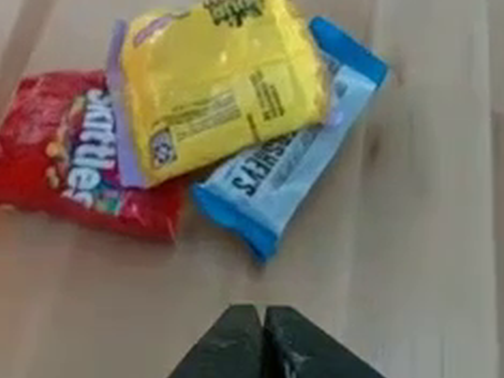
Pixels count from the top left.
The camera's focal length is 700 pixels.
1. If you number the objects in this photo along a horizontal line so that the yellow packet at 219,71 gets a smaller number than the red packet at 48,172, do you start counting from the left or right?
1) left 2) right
2
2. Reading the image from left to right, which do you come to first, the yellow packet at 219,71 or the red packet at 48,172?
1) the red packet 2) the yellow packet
1
